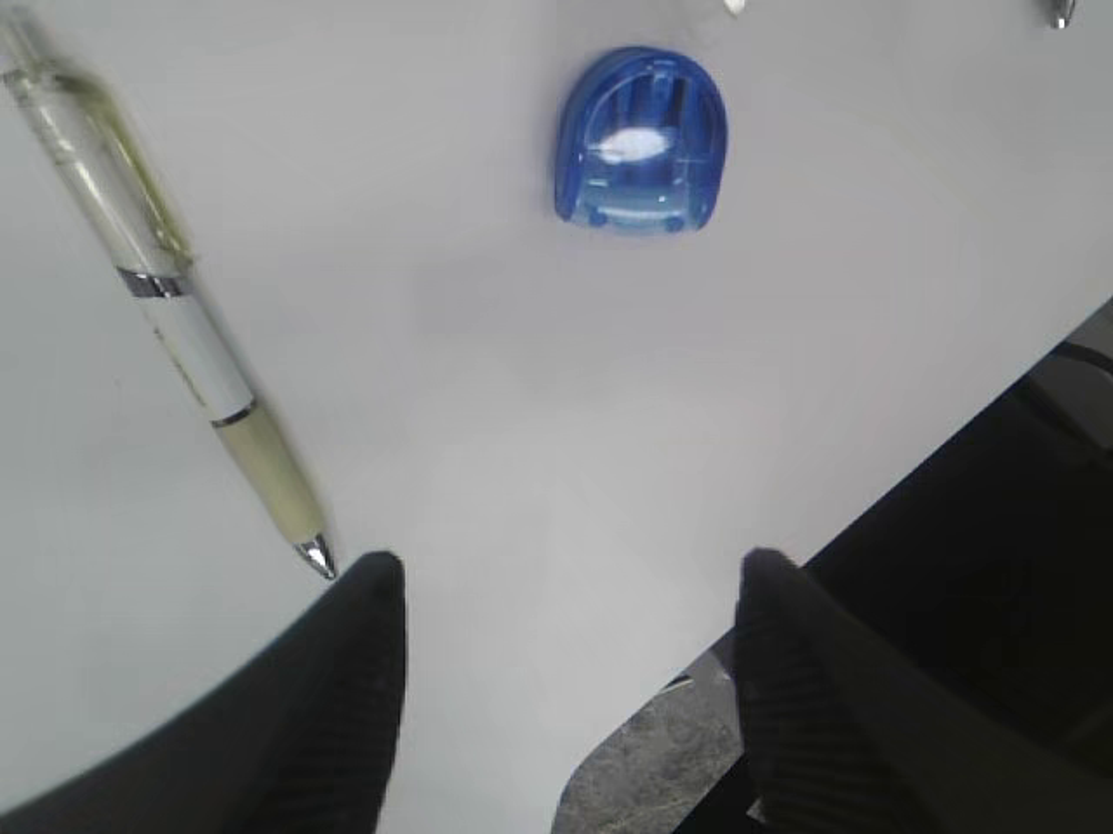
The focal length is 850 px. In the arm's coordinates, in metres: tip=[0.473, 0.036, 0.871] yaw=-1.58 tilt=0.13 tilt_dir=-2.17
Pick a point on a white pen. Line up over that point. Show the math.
White pen: pixel (66, 108)
Where the gripper would land: (521, 335)
Gap right in the image ≈ -0.092 m
Gap up in the image ≈ 0.057 m
Image right, in the arm's axes = (cos(yaw), sin(yaw)) = (cos(-1.58), sin(-1.58)) = (-0.009, -1.000)
Image up, in the arm's axes = (-sin(yaw), cos(yaw)) = (1.000, -0.009)
Move = gap right × image right + gap up × image up = -0.092 × (-0.009, -1.000) + 0.057 × (1.000, -0.009) = (0.058, 0.091) m
Target = tip + move = (0.473, 0.036) + (0.058, 0.091) = (0.531, 0.127) m
Length of the move = √(0.058² + 0.091²) = 0.108 m
Lined up to begin with (within 0.02 m)? 0.108 ≥ 0.02, so no
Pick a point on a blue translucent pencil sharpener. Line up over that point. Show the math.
Blue translucent pencil sharpener: pixel (644, 125)
Where the gripper would land: (521, 335)
Gap right in the image ≈ 0.026 m
Gap up in the image ≈ 0.053 m
Image right, in the arm's axes = (cos(yaw), sin(yaw)) = (cos(-1.58), sin(-1.58)) = (-0.009, -1.000)
Image up, in the arm's axes = (-sin(yaw), cos(yaw)) = (1.000, -0.009)
Move = gap right × image right + gap up × image up = 0.026 × (-0.009, -1.000) + 0.053 × (1.000, -0.009) = (0.053, -0.026) m
Target = tip + move = (0.473, 0.036) + (0.053, -0.026) = (0.526, 0.010) m
Length of the move = √(0.053² + (-0.026)²) = 0.059 m
Lined up to begin with (within 0.02 m)? 0.059 ≥ 0.02, so no
